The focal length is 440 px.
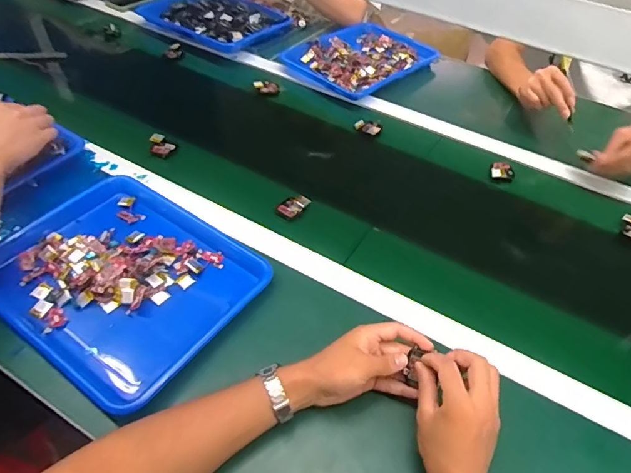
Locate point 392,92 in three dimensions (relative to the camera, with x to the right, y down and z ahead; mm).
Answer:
(171, -318, 969)

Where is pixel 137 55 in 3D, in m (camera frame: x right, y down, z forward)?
(-0.562, -0.578, 1.473)

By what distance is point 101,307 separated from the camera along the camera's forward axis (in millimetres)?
580

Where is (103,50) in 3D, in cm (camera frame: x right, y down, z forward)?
(-62.5, -55.4, 138.4)

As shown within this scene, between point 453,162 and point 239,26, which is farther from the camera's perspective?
point 239,26

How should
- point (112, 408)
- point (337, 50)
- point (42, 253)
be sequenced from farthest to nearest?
point (337, 50) → point (42, 253) → point (112, 408)

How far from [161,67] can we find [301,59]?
2.413 feet

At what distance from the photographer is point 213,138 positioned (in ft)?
6.325

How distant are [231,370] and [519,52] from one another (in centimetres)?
90.2

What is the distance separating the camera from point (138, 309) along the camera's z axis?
58.0 centimetres

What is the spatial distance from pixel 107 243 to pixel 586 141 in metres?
1.141

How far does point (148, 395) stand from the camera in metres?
0.489

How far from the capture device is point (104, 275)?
0.585 meters

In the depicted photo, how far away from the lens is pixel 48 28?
4.478 feet

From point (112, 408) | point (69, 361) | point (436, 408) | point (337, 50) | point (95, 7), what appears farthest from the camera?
point (95, 7)

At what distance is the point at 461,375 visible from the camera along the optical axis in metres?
0.416

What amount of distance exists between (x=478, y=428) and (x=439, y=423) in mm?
35

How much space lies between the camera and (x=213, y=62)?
3.427ft

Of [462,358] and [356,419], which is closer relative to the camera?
[462,358]

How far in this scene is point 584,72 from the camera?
974mm

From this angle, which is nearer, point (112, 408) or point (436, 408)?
point (436, 408)

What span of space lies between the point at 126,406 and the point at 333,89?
69.1cm

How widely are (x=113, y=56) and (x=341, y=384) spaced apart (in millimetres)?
1349
